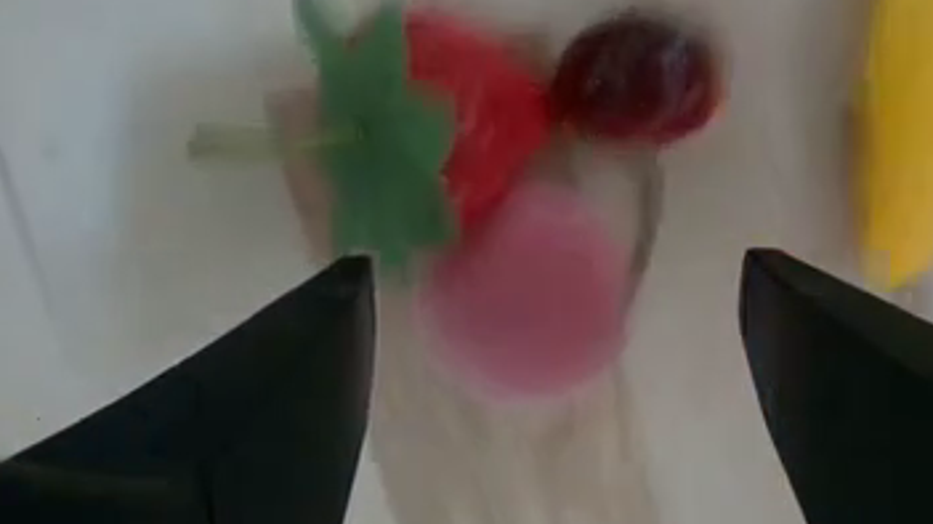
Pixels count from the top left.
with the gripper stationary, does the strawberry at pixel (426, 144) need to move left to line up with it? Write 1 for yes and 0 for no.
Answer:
0
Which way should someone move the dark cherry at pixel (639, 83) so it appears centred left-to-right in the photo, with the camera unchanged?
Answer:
left
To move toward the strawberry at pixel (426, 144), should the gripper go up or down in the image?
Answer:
up
